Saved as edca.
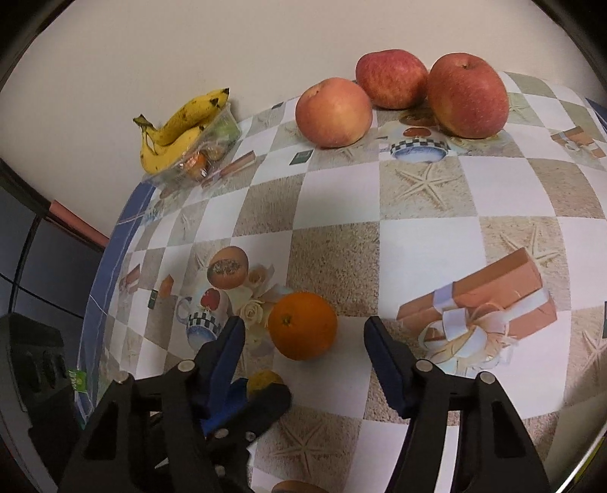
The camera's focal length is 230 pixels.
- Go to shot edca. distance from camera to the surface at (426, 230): 12.9 cm
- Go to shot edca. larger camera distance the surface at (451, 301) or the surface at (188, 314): the surface at (188, 314)
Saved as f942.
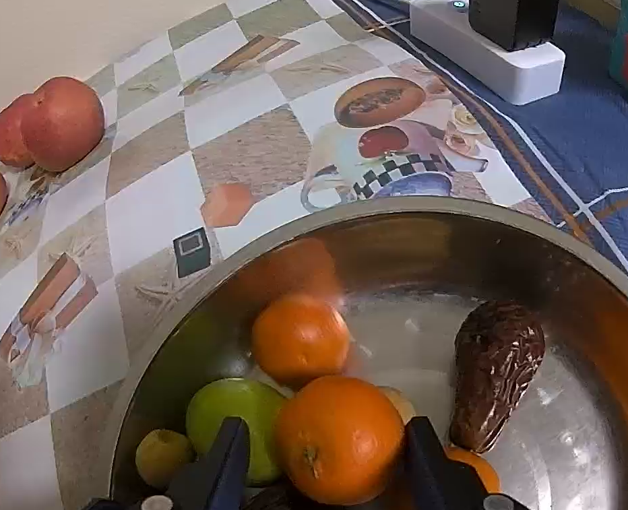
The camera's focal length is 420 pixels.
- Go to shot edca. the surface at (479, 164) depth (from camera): 12.6 cm
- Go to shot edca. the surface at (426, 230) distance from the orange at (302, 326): 9.4 cm
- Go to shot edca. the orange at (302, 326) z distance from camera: 11.5 cm
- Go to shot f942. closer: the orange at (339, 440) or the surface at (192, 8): the orange at (339, 440)
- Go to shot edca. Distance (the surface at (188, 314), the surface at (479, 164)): 28.5 cm
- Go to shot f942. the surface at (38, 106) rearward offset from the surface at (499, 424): 15.6 cm
